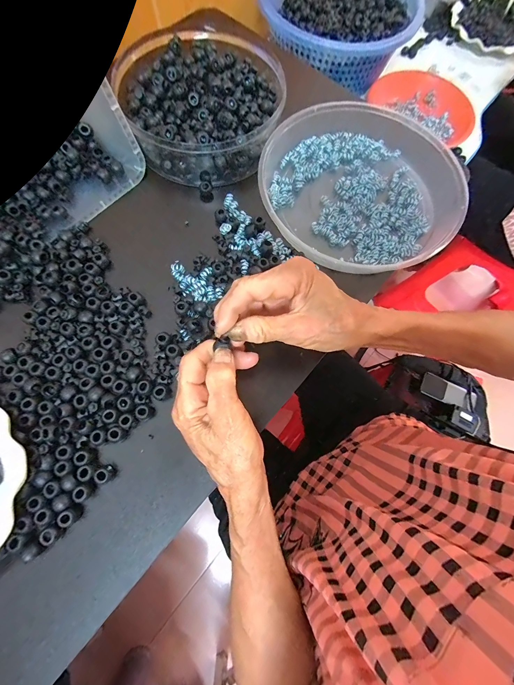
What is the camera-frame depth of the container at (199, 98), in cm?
34.3
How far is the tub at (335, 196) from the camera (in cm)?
33.2
